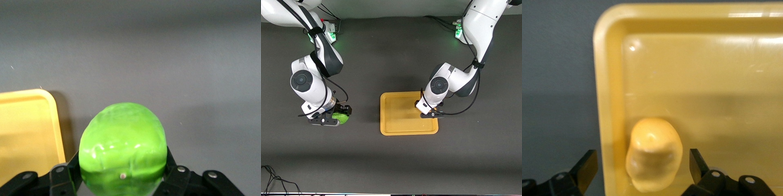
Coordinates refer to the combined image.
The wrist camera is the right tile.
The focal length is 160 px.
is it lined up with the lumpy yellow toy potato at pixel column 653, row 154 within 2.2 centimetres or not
yes
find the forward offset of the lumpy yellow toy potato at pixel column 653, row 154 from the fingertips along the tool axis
0.7 inches
